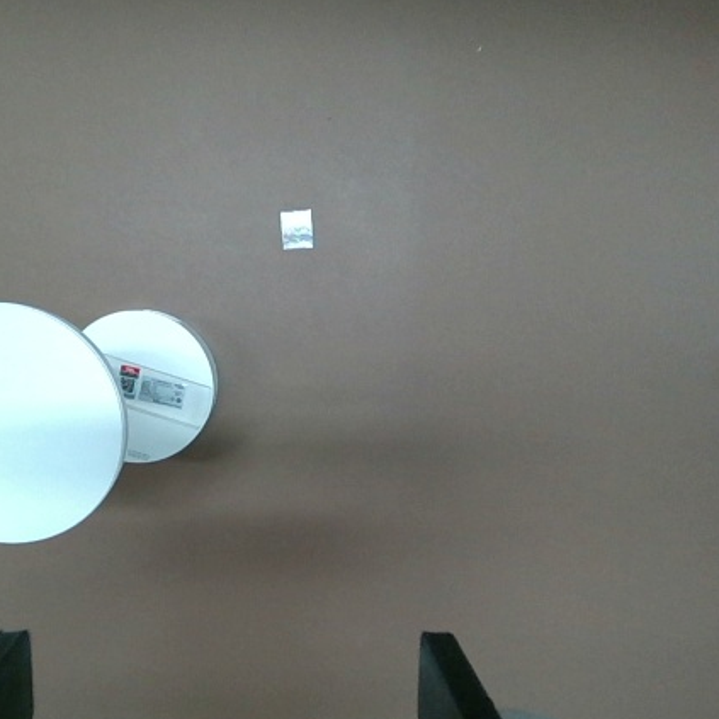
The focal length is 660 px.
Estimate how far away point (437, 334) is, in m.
0.527
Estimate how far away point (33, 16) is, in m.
0.494
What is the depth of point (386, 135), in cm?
50.6
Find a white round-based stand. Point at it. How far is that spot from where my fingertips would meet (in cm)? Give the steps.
Where the fingertips would meet: pixel (227, 647), depth ≈ 16.4 cm
White round-based stand: pixel (158, 361), depth ≈ 50.0 cm
Ahead = object depth − fingertip depth = 50.0 − 16.4 = 33.6 cm
Right of the fingertips ≈ -7.3 cm
Down from the fingertips ≈ -9.0 cm
Total distance = √(ahead² + right² + down²) = √(33.6² + (-7.3)² + (-9.0)²) = 35.5 cm
